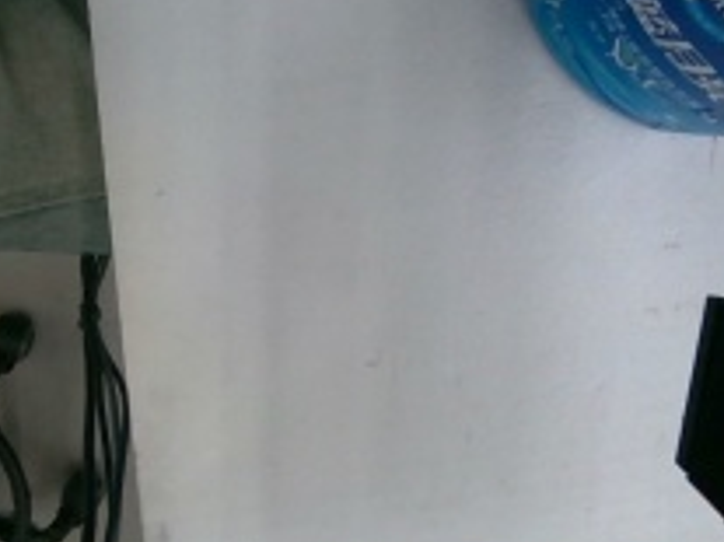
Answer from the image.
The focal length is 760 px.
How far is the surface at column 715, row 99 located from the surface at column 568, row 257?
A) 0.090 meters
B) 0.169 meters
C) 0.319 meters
A) 0.090 meters
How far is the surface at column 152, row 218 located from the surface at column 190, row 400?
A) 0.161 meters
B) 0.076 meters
B) 0.076 meters
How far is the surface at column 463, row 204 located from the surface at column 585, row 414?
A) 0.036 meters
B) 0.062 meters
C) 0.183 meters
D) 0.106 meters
D) 0.106 meters
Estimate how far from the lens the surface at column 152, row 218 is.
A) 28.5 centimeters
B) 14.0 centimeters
A) 28.5 centimeters
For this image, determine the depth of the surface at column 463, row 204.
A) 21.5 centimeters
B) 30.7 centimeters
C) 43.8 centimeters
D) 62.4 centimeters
B) 30.7 centimeters
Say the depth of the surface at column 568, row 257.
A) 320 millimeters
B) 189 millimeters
A) 320 millimeters
